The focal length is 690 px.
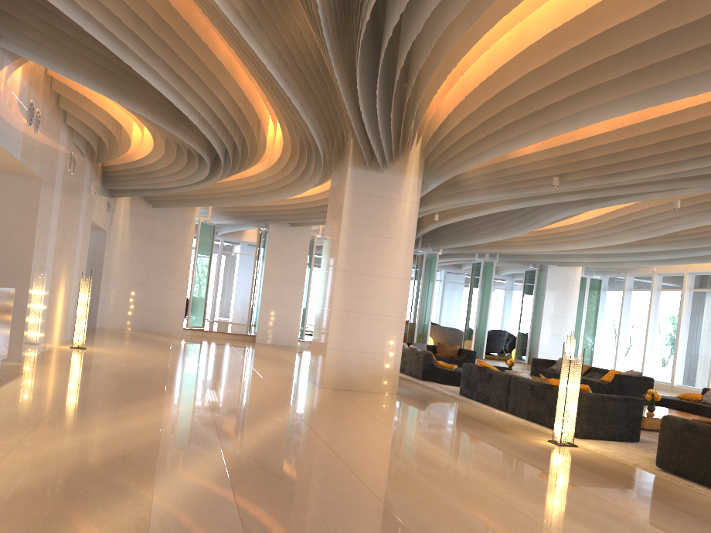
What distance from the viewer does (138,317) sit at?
19.5 meters

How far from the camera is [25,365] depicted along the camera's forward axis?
369 inches

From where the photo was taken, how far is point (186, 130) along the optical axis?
34.2 ft

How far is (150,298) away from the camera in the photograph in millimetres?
19580

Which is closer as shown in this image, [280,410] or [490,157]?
[280,410]

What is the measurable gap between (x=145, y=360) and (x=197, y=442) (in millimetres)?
6448

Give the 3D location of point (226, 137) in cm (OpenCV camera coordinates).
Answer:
(-199, -197, 1073)

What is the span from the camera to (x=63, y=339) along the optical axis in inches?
523

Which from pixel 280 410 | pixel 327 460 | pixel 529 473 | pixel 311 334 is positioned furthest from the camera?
pixel 311 334

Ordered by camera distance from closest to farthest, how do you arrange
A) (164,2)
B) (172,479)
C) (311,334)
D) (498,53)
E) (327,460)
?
1. (172,479)
2. (327,460)
3. (164,2)
4. (498,53)
5. (311,334)

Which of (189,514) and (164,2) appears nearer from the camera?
(189,514)

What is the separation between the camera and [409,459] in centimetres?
607

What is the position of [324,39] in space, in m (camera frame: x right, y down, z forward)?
(-0.27, -2.00, 6.24)

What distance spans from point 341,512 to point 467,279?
26293mm

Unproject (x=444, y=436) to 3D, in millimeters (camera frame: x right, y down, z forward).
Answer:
(997, 1894, 7534)

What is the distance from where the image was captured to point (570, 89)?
6974 millimetres

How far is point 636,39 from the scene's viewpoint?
581 centimetres

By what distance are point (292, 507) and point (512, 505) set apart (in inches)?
66.3

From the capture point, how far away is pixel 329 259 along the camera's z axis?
1139cm

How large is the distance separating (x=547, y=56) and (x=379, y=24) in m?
2.72

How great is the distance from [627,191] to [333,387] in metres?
5.41

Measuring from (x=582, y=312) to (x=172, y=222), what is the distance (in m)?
13.7

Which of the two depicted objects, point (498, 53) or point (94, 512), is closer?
point (94, 512)
